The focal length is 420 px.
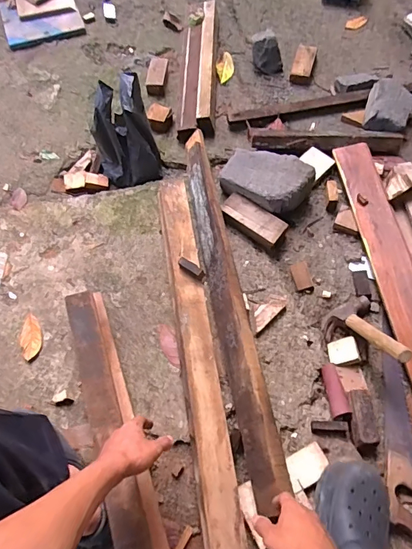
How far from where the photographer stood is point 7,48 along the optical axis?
1.369m

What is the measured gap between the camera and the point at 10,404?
0.849 meters

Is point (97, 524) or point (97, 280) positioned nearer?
point (97, 524)

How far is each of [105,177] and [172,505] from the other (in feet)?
2.603

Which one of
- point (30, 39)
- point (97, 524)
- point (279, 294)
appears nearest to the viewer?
point (97, 524)

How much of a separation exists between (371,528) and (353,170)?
2.450ft

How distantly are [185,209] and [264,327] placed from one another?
1.033 ft

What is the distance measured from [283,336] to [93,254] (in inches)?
18.96

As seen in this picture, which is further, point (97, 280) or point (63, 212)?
point (63, 212)

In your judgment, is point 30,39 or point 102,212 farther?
point 30,39

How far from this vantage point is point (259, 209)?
99.1 cm

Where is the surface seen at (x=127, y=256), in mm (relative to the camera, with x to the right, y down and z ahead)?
(-187, -42, 996)

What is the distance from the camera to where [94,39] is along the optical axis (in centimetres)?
138.1

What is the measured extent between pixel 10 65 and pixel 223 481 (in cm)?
134.7

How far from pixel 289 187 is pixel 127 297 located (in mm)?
439

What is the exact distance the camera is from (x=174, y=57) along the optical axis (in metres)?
1.316

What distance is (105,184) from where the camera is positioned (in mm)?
1113

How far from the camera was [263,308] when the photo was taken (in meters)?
0.905

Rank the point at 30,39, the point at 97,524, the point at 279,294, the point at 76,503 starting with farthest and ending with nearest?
the point at 30,39
the point at 279,294
the point at 97,524
the point at 76,503

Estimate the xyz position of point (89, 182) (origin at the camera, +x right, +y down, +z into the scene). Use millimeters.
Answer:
(-306, -241, 1107)

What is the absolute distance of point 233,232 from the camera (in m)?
1.008

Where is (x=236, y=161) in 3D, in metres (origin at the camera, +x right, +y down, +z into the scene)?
(0.073, -0.274, 1.019)

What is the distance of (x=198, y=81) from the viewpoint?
1195 millimetres
